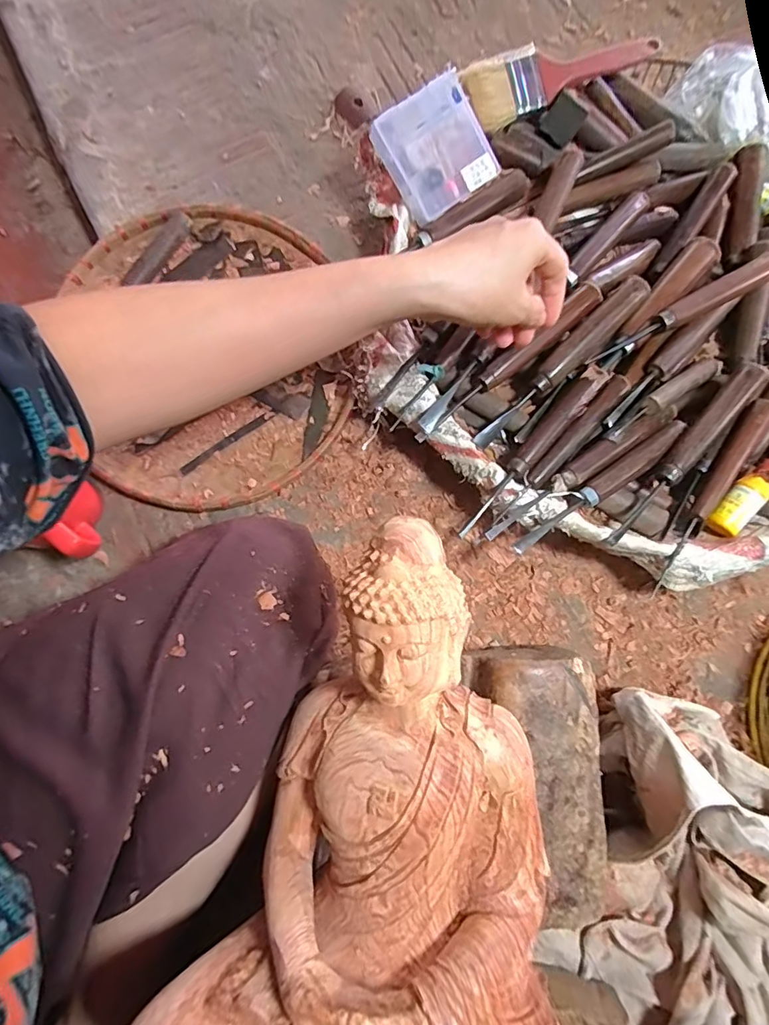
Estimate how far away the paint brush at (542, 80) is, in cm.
44.7
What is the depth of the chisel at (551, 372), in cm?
39.3
